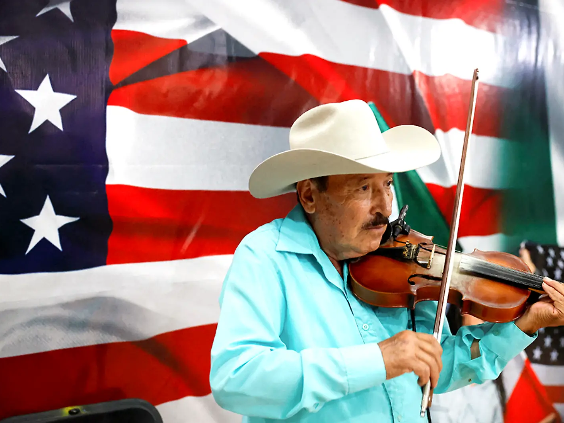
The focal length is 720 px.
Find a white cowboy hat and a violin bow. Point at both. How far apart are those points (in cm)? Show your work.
White cowboy hat: at (343, 148), depth ≈ 147.4 cm
Violin bow: at (454, 240), depth ≈ 141.8 cm
Gap in the image plane ≈ 28.9 cm
Depth gap = 147.4 − 141.8 = 5.6 cm
Total distance = √(gap in the image plane² + depth gap²) = √(28.9² + 5.6²) = 29.4 cm
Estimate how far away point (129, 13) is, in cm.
179.5
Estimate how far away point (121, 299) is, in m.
1.81
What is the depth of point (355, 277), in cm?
151.9
